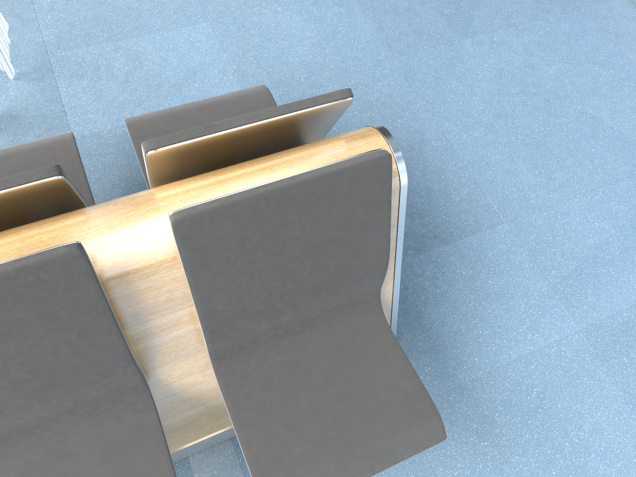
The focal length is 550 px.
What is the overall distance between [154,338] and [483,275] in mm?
1287

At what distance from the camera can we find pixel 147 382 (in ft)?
4.50

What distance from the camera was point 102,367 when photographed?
1.20 meters

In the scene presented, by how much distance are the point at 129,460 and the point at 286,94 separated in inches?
65.4

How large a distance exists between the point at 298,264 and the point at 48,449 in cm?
74

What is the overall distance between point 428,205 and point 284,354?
3.37 feet

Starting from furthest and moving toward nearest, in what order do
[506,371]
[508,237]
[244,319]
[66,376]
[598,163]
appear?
[598,163] → [508,237] → [506,371] → [244,319] → [66,376]

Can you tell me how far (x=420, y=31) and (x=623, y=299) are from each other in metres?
1.56

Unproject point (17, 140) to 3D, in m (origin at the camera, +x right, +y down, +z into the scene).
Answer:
(-1.19, -0.39, 2.19)

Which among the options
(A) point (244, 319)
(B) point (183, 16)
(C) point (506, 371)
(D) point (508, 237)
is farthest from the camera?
(B) point (183, 16)

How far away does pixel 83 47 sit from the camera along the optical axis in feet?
8.09

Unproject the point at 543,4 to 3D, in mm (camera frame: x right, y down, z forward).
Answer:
(1204, -1251, 2946)

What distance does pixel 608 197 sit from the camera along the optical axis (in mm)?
2342

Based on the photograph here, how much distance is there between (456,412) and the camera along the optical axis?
1.83m

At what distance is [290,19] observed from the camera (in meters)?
2.69

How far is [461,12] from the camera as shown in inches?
112

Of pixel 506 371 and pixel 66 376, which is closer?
pixel 66 376

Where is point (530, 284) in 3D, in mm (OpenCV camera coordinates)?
(810, 174, 2096)

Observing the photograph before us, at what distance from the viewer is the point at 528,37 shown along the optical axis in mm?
2801

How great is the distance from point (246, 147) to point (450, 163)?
123 cm

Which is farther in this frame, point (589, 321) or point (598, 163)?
point (598, 163)

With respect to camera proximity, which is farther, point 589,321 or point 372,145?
point 589,321

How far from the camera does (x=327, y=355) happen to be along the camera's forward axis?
1484 millimetres
